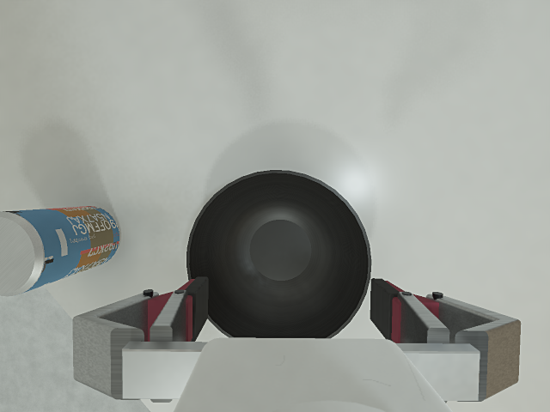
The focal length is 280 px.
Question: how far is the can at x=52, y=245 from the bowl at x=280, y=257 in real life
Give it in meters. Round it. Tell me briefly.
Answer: Roughly 0.22 m.

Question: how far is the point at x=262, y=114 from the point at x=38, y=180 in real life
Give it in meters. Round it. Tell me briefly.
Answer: Roughly 0.29 m.

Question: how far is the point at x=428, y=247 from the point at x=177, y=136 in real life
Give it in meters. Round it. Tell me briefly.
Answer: Roughly 0.32 m.

